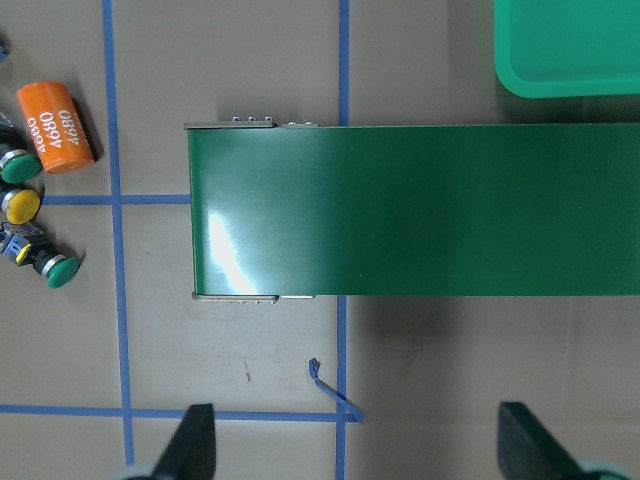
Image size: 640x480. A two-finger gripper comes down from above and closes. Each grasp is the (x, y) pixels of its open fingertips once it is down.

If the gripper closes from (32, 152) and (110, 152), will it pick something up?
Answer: No

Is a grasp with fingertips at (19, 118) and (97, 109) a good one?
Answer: Yes

